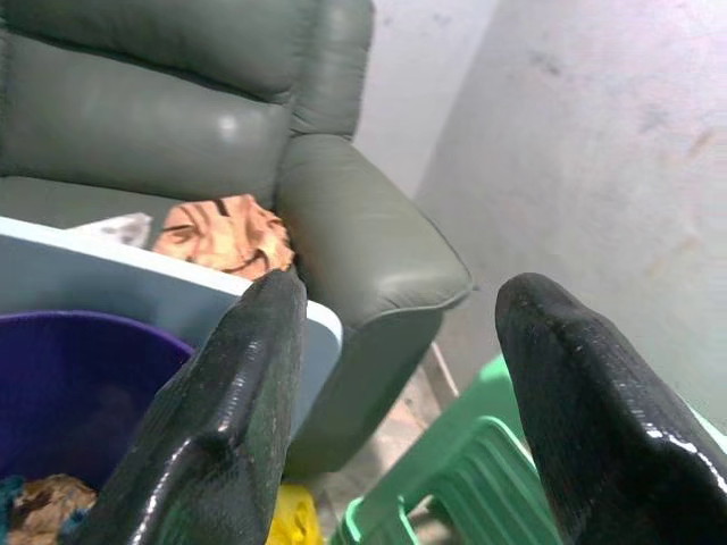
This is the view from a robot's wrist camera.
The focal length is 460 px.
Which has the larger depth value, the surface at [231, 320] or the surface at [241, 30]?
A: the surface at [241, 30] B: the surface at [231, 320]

A

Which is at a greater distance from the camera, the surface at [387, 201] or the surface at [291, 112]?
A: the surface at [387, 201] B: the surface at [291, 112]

B

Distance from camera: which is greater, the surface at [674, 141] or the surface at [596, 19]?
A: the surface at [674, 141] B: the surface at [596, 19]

B

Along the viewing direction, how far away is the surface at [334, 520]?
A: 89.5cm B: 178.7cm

A

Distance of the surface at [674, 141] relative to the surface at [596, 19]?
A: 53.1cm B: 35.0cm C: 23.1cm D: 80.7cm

B

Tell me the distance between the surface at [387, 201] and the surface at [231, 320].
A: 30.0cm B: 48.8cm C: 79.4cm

C

